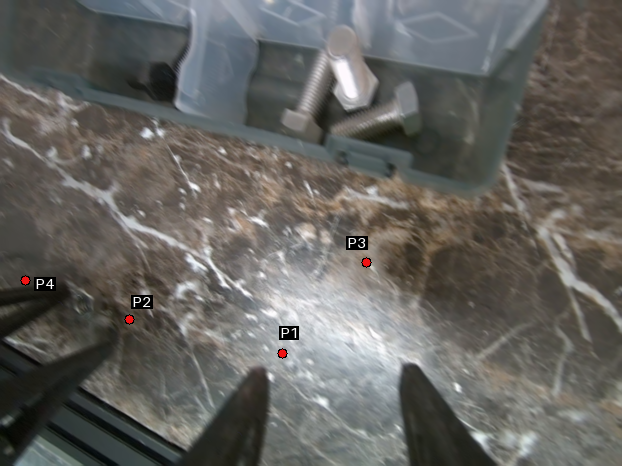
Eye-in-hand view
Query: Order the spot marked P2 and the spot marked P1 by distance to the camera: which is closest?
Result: spot marked P1
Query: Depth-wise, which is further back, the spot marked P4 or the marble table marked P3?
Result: spot marked P4
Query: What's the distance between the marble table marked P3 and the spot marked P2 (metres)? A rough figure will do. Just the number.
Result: 0.20
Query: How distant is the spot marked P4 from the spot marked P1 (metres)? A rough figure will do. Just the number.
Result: 0.26
